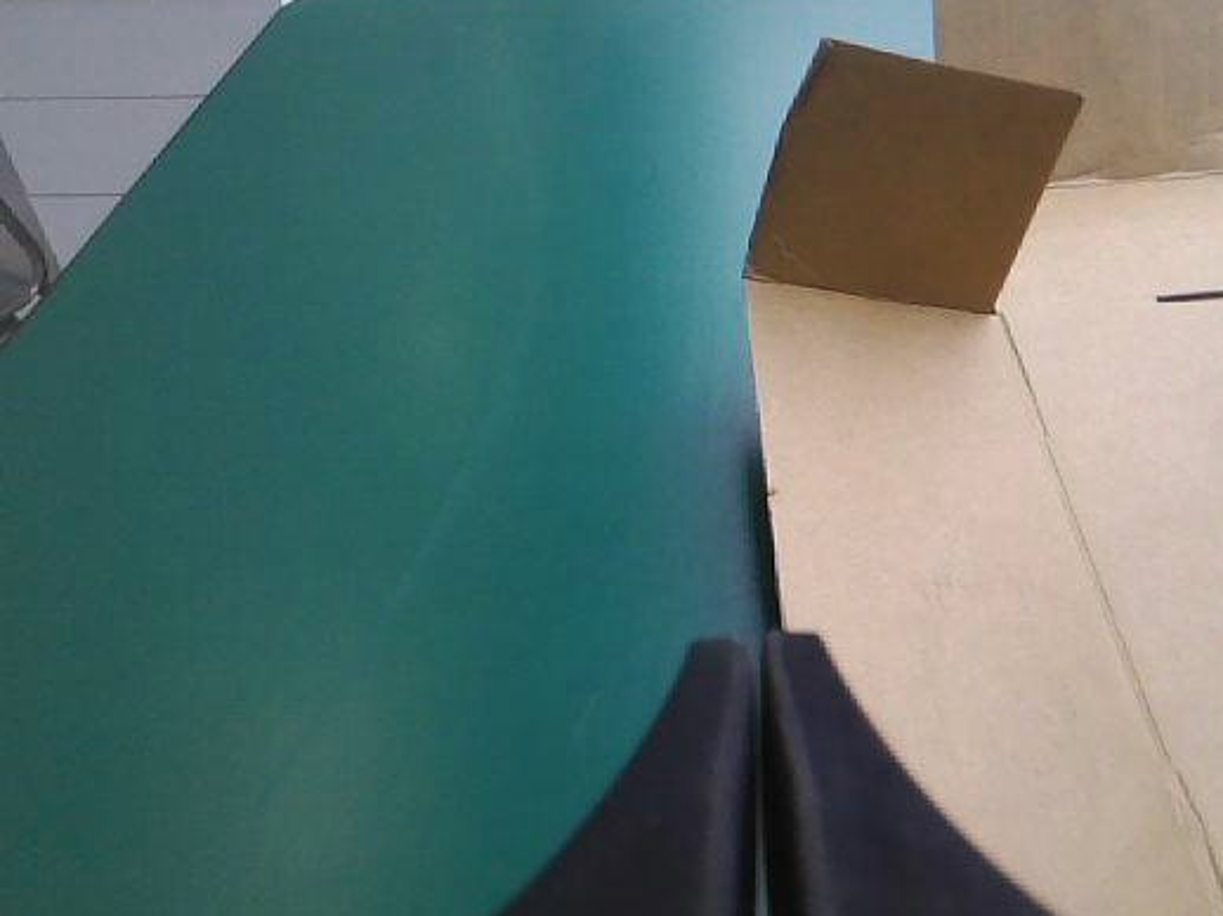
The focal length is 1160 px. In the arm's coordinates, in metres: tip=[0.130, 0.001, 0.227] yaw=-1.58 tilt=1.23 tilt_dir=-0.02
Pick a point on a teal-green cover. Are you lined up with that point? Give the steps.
Teal-green cover: pixel (381, 449)
Where the gripper would land if lowered vertically: below the image
Offset right in the image: about -0.119 m
Offset up in the image: about 0.227 m
Image right, in the arm's axes = (cos(yaw), sin(yaw)) = (cos(-1.58), sin(-1.58)) = (-0.009, -1.000)
Image up, in the arm's axes = (-sin(yaw), cos(yaw)) = (1.000, -0.009)
Move = offset right * image right + offset up * image up = -0.119 * (-0.009, -1.000) + 0.227 * (1.000, -0.009) = (0.228, 0.117) m
New position = tip + move = (0.130, 0.001) + (0.228, 0.117) = (0.358, 0.118) m
Distance to move = sqrt(0.228^2 + 0.117^2) = 0.256 m
Lined up (within 0.02 m)? 0.256 >= 0.02, so no
